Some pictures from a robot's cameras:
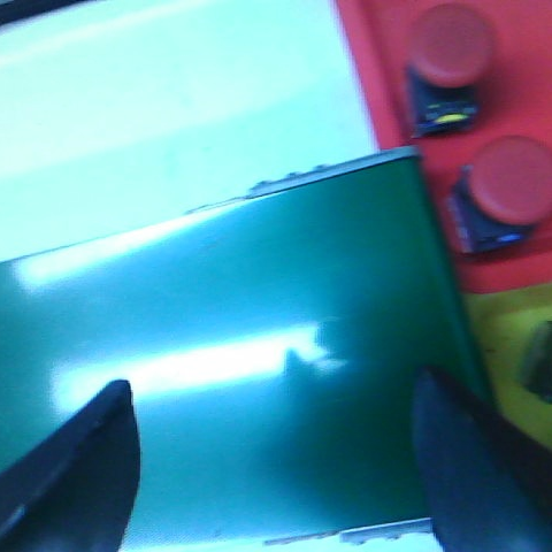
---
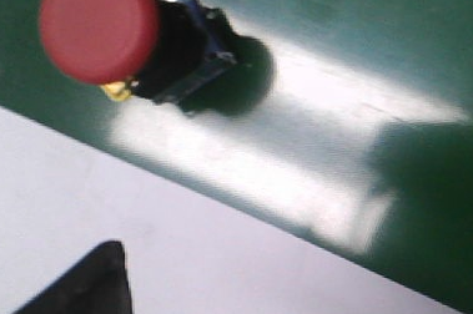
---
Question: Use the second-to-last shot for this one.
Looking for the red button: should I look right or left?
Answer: Right.

